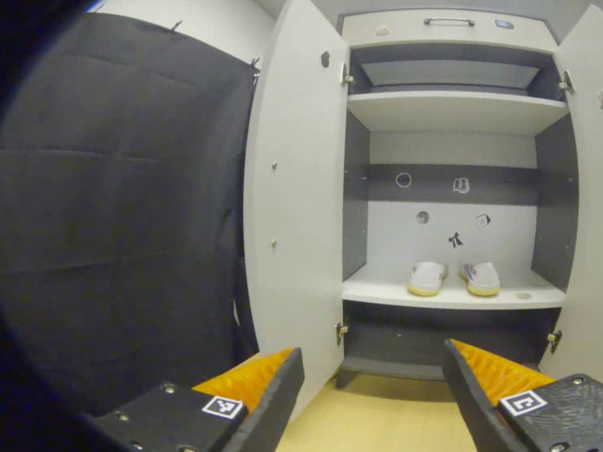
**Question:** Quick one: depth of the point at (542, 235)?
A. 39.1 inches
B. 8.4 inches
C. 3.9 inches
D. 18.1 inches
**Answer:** D

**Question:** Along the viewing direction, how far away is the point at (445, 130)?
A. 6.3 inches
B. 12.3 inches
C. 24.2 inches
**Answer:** C

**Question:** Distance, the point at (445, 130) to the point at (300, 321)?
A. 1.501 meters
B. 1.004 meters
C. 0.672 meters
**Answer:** C

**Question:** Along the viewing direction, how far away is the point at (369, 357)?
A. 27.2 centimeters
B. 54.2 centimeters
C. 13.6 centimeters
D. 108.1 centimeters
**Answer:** B

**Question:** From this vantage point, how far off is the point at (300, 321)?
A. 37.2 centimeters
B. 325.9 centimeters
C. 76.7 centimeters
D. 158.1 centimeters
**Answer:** A

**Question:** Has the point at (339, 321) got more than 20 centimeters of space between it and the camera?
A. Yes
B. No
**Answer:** A

